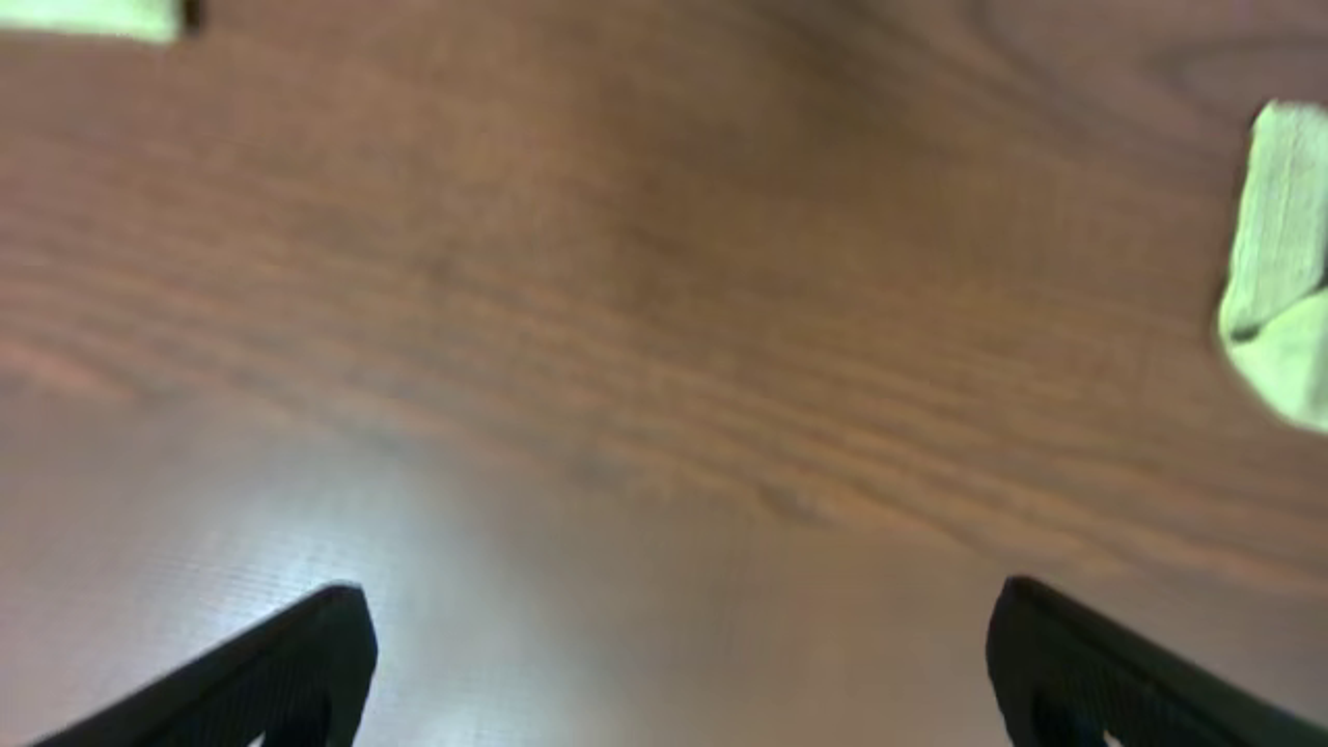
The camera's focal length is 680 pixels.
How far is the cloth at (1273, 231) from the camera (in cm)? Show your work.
Actual span ≈ 15.2 cm
Edges: (1273, 102), (1273, 407)
Span in pixels = 407 - 102 = 305 px
Depth = focal length * actual span / span in pixels = 680 * 15.2 / 305 = 33.9 cm
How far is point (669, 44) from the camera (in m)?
0.28
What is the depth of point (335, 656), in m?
0.09
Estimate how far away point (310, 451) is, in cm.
25.6
